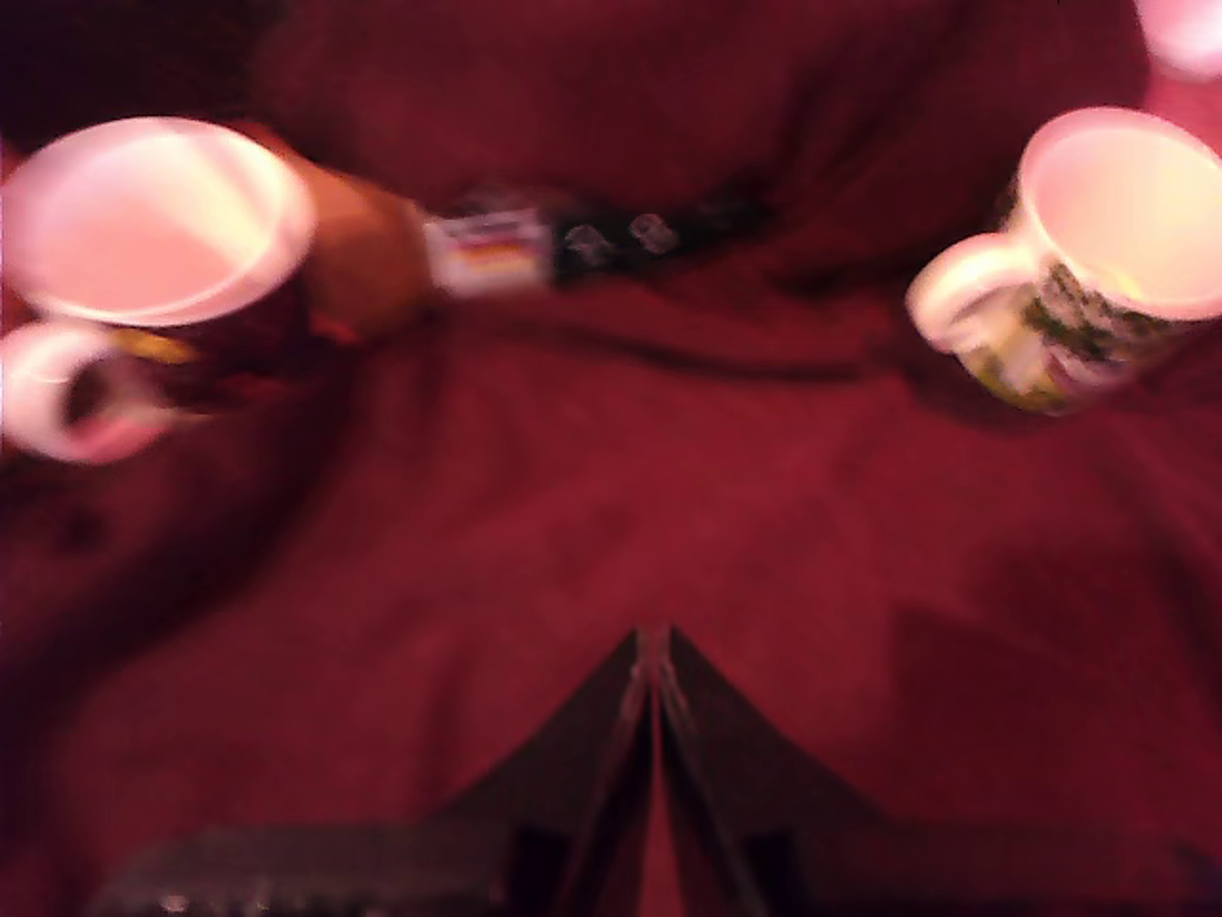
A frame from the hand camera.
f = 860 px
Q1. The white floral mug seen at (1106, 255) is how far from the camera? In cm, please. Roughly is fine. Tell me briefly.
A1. Roughly 33 cm.

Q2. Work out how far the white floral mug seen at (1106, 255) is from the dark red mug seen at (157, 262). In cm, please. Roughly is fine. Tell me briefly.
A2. I'd say 33 cm.

